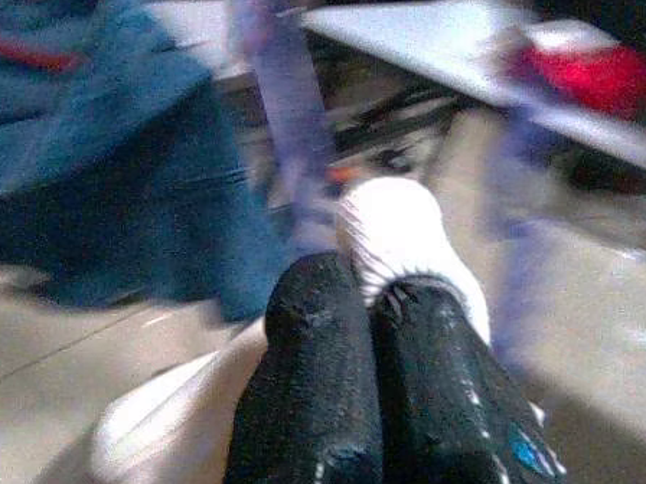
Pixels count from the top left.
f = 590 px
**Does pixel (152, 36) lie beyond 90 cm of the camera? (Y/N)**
N

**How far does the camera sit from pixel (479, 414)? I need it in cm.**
approximately 6.1 cm

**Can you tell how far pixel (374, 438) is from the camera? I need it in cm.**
approximately 6.1 cm

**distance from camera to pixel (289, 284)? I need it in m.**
approximately 0.080 m

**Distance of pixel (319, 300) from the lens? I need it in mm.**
approximately 75 mm

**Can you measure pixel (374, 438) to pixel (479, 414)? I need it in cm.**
approximately 1.1 cm

